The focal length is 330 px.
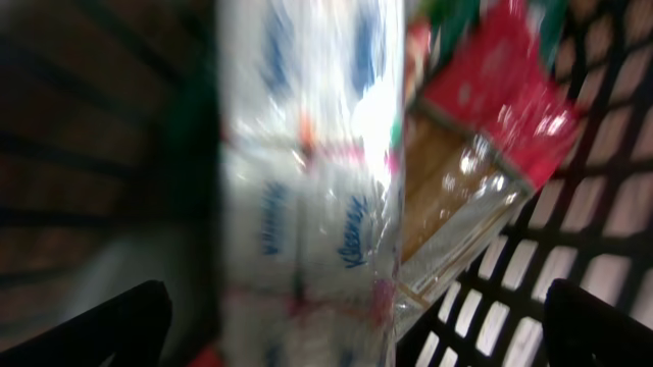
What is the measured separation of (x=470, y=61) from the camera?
19.2cm

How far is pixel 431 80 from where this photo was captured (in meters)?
0.191

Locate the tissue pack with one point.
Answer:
(305, 174)

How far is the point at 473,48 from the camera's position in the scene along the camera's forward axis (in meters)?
0.191

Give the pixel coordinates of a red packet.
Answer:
[506,92]
